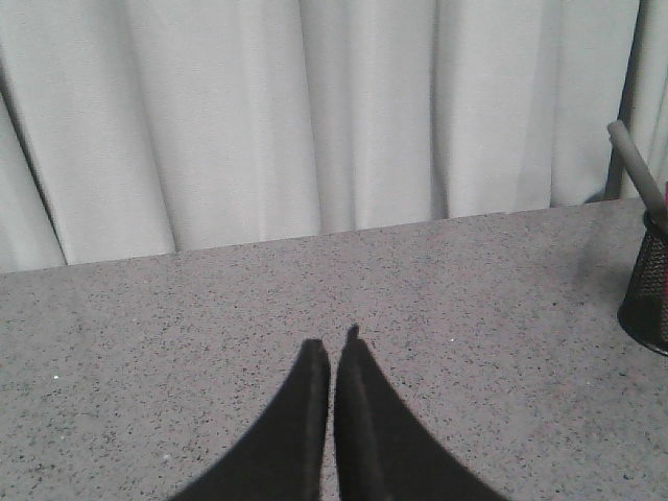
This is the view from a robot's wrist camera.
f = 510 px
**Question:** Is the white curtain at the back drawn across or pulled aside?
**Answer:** The white curtain is drawn across the back.

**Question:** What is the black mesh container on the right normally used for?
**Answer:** It is normally used for holding pens and other desk items.

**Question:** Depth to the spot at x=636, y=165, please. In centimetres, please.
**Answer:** 37.6 cm

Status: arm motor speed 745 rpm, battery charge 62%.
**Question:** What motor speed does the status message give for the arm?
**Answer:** 745 rpm

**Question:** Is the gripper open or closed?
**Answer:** Closed, or very nearly closed.

